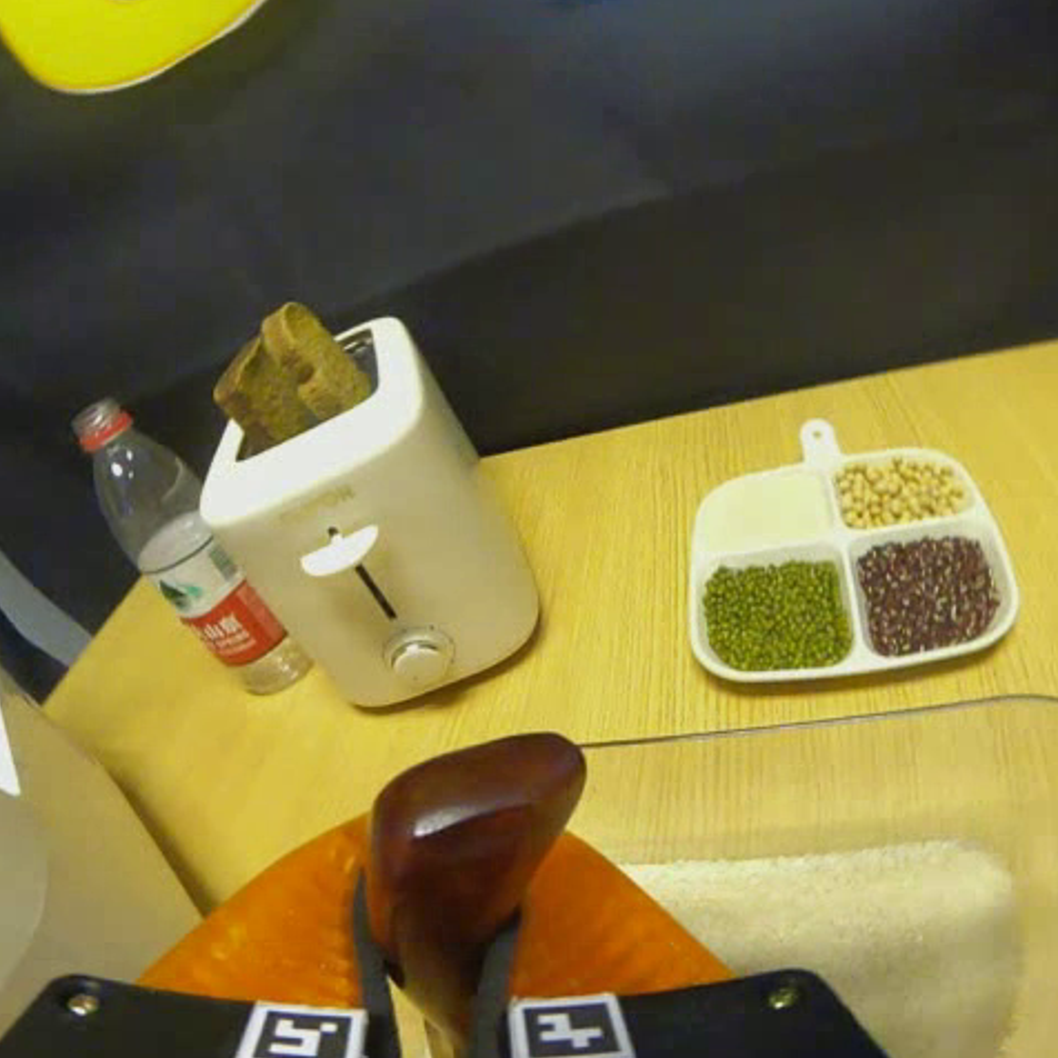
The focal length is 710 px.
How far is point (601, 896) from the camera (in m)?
0.098
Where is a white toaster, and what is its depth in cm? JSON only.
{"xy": [361, 523], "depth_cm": 29.9}
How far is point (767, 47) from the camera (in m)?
0.314
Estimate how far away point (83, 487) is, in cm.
63.6
